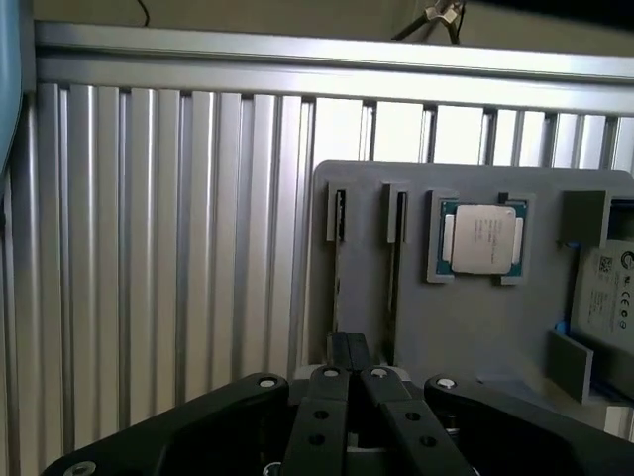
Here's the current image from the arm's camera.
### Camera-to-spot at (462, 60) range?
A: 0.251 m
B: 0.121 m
A

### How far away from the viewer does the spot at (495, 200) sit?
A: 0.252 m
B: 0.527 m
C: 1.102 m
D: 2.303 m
A

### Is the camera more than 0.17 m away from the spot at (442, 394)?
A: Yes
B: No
B

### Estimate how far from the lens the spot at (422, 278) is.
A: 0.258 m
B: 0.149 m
A

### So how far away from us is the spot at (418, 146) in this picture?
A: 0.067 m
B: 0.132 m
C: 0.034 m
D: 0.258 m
D

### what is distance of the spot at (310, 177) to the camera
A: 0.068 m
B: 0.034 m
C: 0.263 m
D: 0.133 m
C

